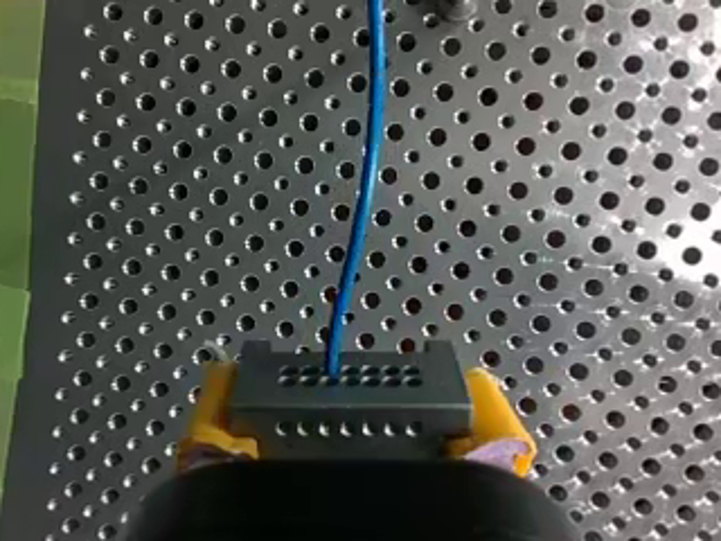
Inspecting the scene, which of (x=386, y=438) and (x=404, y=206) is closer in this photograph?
(x=386, y=438)

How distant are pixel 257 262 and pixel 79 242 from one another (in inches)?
3.61

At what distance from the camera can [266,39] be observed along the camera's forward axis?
32.0cm

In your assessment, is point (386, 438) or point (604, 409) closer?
point (386, 438)

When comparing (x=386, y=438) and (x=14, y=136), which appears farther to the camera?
(x=14, y=136)

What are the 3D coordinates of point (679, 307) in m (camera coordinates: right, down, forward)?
(0.146, 0.017, 0.316)

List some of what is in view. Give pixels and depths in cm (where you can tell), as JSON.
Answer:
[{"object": "connector", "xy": [345, 391], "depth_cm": 11.5}, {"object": "cable", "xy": [363, 204]}]

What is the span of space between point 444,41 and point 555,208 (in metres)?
0.09

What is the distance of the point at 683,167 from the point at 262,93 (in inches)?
7.66

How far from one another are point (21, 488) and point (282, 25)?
27.1 cm

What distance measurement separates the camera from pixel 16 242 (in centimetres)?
33.8

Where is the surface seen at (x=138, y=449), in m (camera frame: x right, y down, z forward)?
(-0.114, 0.092, 0.343)

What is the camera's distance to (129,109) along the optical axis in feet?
1.07

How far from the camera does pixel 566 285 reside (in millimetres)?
319

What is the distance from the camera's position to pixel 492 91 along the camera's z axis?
316 millimetres

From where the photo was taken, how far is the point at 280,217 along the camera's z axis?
32.6 cm

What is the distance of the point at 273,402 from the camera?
113mm

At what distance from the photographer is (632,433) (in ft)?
1.06
